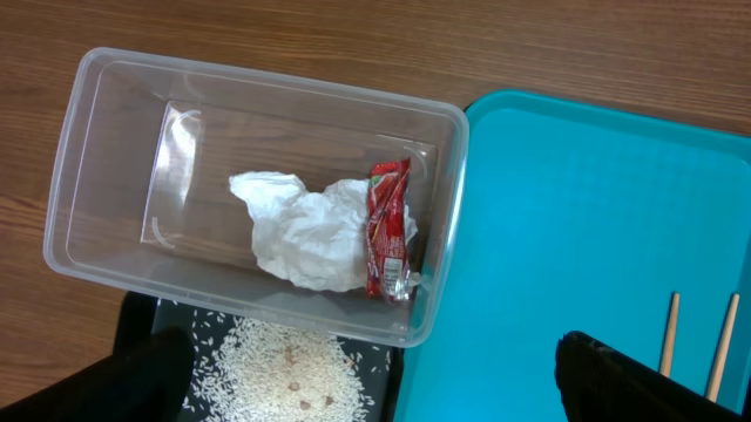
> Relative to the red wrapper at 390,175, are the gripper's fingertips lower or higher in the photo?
Lower.
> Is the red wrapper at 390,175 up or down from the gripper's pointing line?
Down.
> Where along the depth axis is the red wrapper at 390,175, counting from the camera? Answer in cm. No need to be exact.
36 cm.
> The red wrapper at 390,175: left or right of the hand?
Right.
